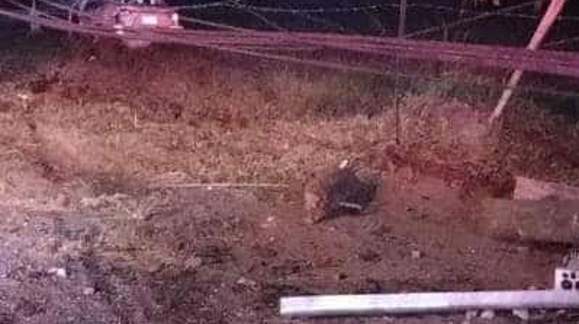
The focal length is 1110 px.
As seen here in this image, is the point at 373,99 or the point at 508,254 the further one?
the point at 373,99

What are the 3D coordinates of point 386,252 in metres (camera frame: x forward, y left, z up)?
(7.78, -0.68, -0.63)

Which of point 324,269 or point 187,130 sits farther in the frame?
point 187,130

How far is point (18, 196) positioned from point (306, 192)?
7.52ft

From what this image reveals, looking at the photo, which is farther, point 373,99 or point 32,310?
point 373,99

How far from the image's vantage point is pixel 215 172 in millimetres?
9944

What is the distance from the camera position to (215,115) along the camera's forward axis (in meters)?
12.5

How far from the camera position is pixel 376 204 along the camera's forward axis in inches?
354

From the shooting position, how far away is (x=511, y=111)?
453 inches

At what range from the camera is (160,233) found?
7997mm

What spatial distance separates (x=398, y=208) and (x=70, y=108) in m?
5.19

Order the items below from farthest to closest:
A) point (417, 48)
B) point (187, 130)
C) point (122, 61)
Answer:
1. point (122, 61)
2. point (187, 130)
3. point (417, 48)

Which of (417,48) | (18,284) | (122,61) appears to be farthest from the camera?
(122,61)

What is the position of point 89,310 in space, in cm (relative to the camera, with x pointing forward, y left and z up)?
(635, 113, -83)

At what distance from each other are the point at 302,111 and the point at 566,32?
817 cm

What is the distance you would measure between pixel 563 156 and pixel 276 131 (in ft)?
9.76

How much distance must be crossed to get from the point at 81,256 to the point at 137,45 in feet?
42.0

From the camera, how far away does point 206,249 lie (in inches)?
302

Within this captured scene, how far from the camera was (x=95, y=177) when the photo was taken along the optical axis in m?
9.66

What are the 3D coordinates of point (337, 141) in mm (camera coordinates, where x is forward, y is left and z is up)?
(10916, -472, 201)

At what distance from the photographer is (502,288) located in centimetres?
701

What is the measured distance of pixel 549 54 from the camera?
17.5 feet

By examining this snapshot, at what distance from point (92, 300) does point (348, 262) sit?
185cm
